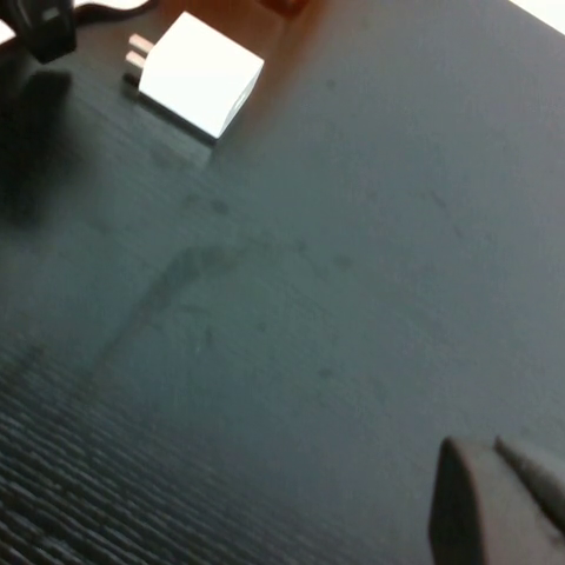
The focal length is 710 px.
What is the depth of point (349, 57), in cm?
47.5
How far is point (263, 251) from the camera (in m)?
0.385
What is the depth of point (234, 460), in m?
0.328
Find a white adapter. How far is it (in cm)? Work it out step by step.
Location: (198, 73)
Opposite edges: (136, 35), (243, 102)
Size in pixels = √((243 - 136)² + (102 - 35)²) = 126 px
Actual size ≈ 7.1 cm
Depth = focal length × actual size / size in pixels = 710 × 7.1 / 126 = 40.0 cm
